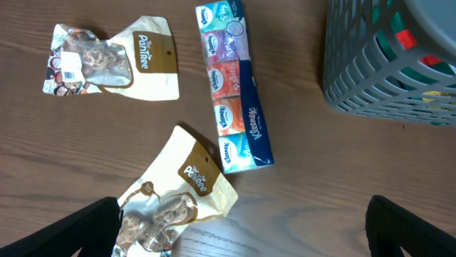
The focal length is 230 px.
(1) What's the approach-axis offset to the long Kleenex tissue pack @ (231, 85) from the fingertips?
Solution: 10.1 inches
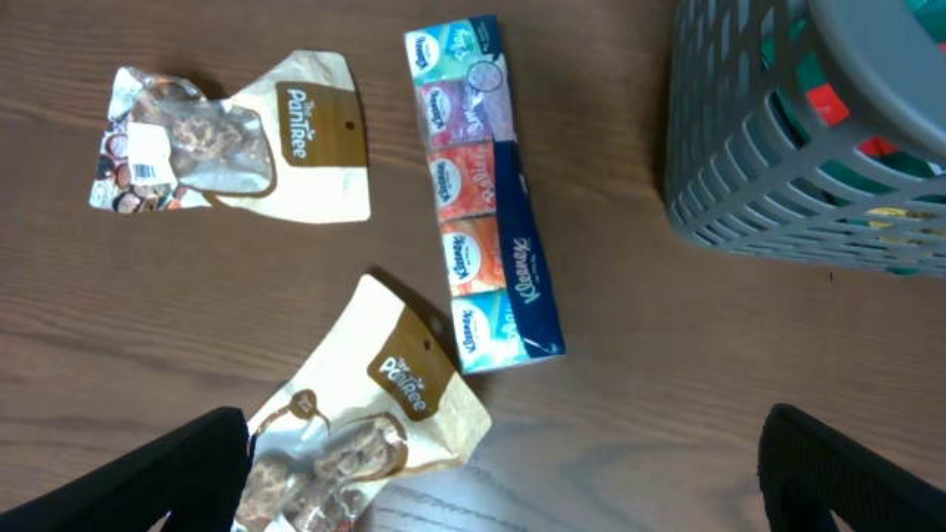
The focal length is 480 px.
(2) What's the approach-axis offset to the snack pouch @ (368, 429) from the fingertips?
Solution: 7.4 inches
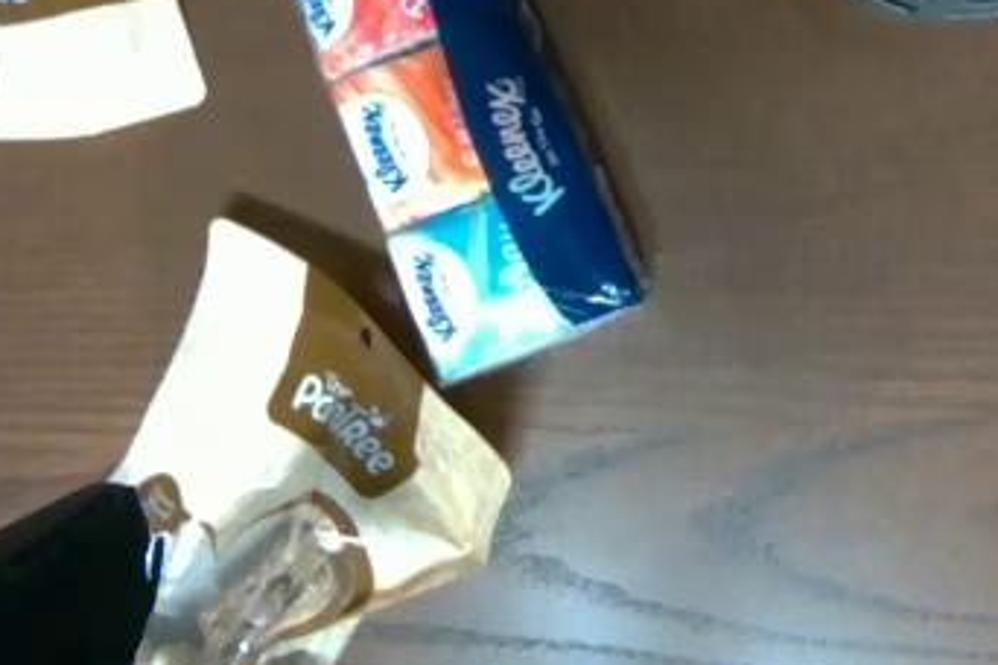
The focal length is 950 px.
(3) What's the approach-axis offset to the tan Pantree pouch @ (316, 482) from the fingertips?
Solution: 7.3 inches
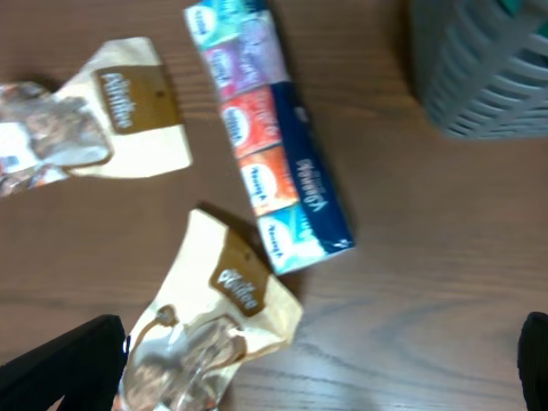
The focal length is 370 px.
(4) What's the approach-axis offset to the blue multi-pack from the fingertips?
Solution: 9.3 inches
